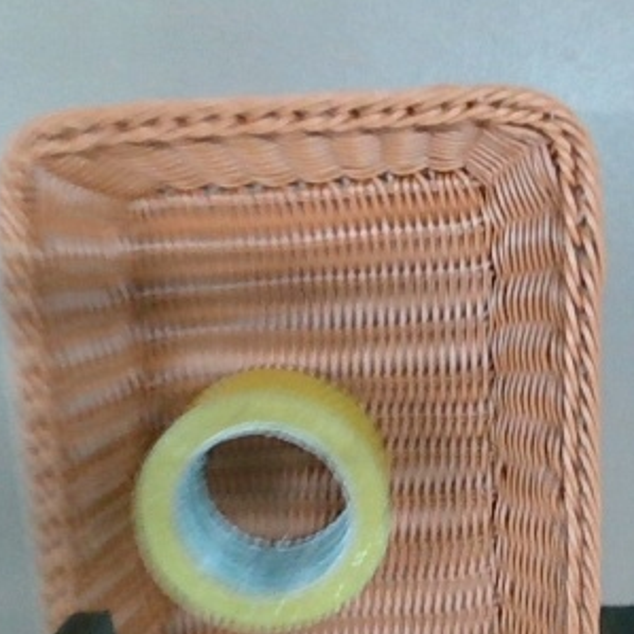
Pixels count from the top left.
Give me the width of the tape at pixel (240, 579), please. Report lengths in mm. Side to side, the width of the tape at pixel (240, 579) is about 108 mm.
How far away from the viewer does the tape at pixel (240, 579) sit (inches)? The tape at pixel (240, 579) is at a depth of 15 in.
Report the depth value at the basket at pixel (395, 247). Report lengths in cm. The camera is separated from the basket at pixel (395, 247) by 39 cm.
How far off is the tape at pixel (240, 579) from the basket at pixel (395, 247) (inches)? The vector from the basket at pixel (395, 247) to the tape at pixel (240, 579) has a length of 7 in.
